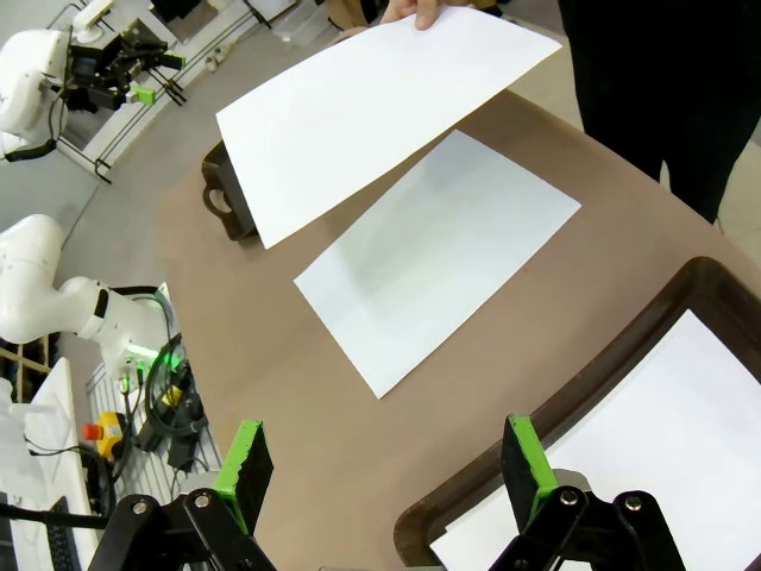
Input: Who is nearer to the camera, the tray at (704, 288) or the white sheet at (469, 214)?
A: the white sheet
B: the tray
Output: B
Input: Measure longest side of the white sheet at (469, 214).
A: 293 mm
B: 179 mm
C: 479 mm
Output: A
